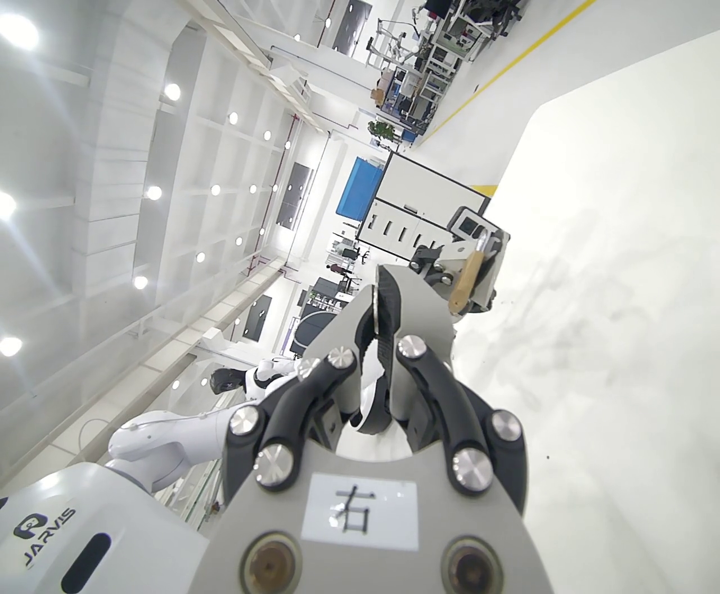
front-most of the surface at 138,317, the surface at 518,120	surface at 518,120
the surface at 302,152 camera range (metres)	6.2
Euclidean distance the surface at 651,382 to the surface at 142,167 (metres)	4.6
how much farther the surface at 103,124 is than the surface at 598,373 (metres)	2.4
depth to the surface at 651,382 (metres)	0.2
the surface at 142,167 depth value (metres)	3.2
